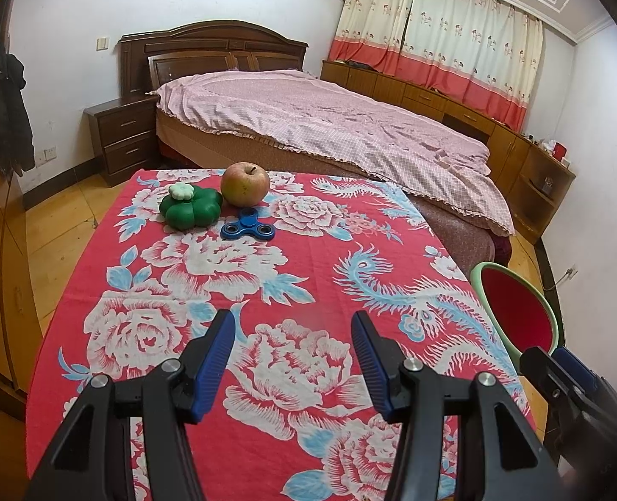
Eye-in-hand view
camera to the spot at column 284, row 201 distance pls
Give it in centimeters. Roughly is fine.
approximately 42 cm
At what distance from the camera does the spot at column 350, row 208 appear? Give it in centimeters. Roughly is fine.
approximately 44 cm
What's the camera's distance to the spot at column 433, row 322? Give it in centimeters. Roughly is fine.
approximately 28 cm
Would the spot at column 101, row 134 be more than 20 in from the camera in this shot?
yes
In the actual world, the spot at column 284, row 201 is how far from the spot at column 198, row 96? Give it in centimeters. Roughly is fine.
approximately 126 cm
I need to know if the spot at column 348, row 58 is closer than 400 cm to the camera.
yes
